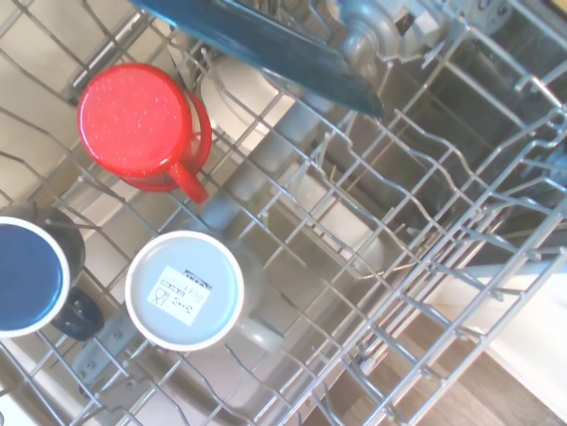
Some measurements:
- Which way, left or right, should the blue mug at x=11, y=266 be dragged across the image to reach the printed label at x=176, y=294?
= right
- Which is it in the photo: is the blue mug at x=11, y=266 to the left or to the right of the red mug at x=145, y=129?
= left
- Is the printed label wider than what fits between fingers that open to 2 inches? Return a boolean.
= false
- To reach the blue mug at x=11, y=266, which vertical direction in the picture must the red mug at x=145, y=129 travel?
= down
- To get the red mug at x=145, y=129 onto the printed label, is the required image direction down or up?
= down
